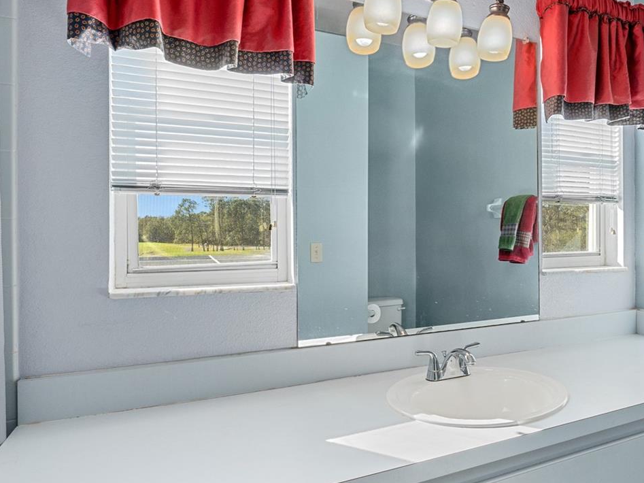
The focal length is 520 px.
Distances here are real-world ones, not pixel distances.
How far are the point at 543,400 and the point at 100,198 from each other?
1.29 m

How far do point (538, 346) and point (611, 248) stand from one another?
61cm

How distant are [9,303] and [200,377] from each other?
0.47m

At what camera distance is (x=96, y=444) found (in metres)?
1.19

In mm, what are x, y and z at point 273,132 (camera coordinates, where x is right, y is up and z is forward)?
(-133, 323, 1562)

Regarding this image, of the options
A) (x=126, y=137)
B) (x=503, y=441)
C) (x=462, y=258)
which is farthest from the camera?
(x=462, y=258)

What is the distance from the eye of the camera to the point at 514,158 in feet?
6.19

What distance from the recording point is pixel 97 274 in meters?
1.41

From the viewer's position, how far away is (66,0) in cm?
134

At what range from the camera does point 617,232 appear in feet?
6.82

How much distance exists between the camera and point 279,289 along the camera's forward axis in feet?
5.05

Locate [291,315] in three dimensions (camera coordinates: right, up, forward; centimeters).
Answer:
(-8, -22, 156)

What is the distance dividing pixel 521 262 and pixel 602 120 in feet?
2.43

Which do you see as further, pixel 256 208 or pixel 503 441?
pixel 256 208

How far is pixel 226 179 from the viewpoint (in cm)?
152

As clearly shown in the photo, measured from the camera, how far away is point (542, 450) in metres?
1.13

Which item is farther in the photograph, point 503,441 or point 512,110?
point 512,110

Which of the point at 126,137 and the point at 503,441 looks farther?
the point at 126,137

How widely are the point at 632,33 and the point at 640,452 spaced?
1617mm

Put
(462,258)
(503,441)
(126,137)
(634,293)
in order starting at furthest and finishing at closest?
(634,293)
(462,258)
(126,137)
(503,441)

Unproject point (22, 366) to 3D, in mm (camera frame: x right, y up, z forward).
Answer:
(-696, -295, 1351)

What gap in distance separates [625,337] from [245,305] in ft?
5.19

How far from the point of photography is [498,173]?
1859 mm
